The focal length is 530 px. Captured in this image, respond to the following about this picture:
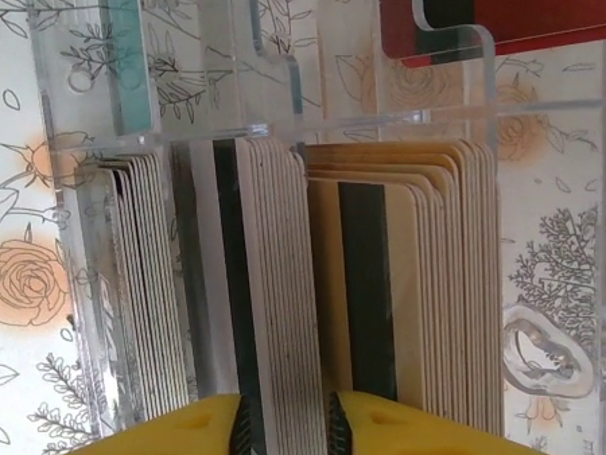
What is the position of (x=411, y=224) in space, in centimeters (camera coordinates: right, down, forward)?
(1.6, -0.1, 8.1)

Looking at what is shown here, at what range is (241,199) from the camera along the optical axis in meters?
0.087

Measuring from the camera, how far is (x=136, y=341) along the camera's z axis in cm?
10.1

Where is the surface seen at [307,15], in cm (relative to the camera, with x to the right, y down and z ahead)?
(0.1, -6.8, 16.7)

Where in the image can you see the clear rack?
(186,28)

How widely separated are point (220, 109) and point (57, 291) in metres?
0.075

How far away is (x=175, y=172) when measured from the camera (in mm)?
97

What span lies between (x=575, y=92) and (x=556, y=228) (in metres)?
0.052

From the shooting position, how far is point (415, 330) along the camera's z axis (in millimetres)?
84

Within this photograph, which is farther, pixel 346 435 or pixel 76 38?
pixel 76 38

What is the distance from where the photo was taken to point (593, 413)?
228mm

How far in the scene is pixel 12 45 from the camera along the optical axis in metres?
0.144

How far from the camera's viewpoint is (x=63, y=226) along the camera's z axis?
0.156m

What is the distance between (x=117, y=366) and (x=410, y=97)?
0.433 ft

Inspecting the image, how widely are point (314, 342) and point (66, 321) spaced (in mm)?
101

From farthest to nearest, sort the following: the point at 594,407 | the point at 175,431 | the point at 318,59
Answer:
1. the point at 594,407
2. the point at 318,59
3. the point at 175,431

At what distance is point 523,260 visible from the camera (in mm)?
206

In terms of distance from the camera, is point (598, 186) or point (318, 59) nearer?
point (318, 59)
